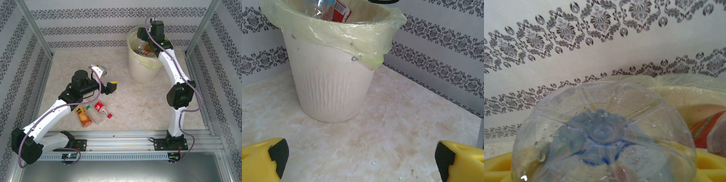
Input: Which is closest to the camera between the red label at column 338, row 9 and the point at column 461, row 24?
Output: the red label at column 338, row 9
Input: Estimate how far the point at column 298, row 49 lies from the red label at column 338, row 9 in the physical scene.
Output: approx. 7.2 in
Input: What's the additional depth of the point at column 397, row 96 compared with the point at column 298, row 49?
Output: approx. 11.7 in
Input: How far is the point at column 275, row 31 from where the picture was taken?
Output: approx. 19.6 in
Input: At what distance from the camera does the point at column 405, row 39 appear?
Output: approx. 27.9 in
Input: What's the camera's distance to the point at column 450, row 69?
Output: approx. 25.2 in
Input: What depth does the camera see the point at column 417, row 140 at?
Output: approx. 17.7 in
